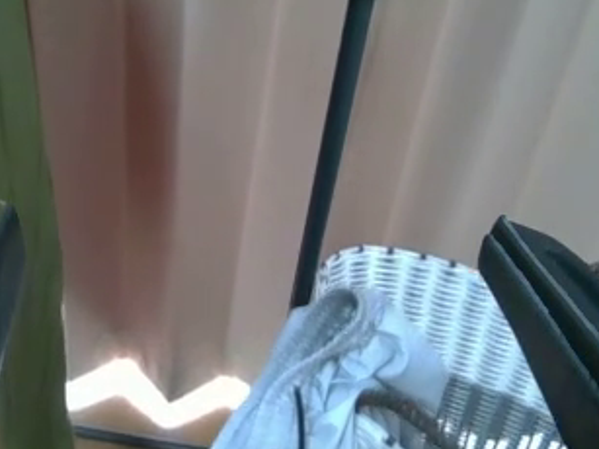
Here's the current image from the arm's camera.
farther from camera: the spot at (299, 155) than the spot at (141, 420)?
No.

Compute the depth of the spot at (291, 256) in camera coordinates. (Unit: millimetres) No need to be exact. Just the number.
966

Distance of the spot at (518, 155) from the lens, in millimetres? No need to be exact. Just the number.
931

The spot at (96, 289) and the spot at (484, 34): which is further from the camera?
spot at (96, 289)

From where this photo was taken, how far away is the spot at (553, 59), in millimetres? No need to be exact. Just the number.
856

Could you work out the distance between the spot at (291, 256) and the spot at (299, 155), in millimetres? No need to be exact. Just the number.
170

